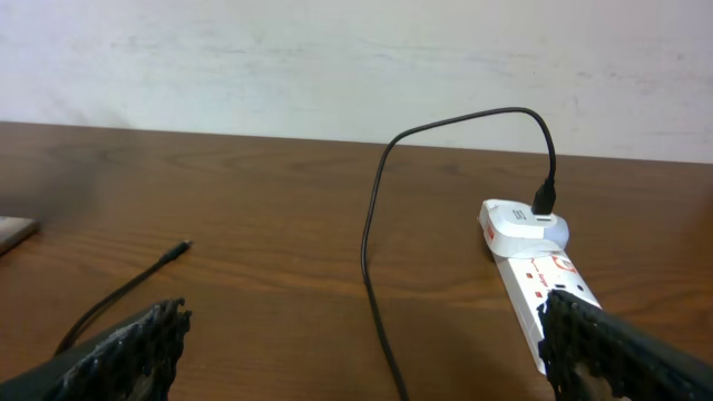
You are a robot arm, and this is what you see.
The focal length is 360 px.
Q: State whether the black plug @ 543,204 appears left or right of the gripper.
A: Right.
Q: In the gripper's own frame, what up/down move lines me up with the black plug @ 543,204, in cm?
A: 7.8cm down.
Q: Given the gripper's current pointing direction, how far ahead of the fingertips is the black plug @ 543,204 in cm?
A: 24.3cm.
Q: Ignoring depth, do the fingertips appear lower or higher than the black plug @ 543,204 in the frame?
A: Lower.
